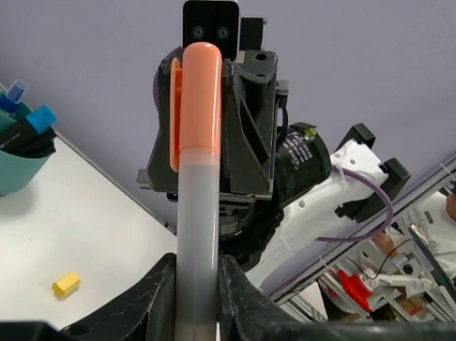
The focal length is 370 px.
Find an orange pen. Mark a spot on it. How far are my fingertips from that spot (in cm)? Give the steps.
Where the fingertips would meet: at (198, 259), depth: about 14.9 cm
Orange pen: at (196, 78), depth: about 12.9 cm
Ahead = object depth - fingertip depth = 12.9 - 14.9 = -2.0 cm
Right of the fingertips: about 0.0 cm
Down from the fingertips: about -6.6 cm
Straight-line distance = sqrt(ahead^2 + right^2 + down^2) = sqrt((-2.0)^2 + 0.0^2 + (-6.6)^2) = 6.9 cm
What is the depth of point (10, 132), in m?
0.476
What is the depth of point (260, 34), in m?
0.269
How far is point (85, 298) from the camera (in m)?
0.534
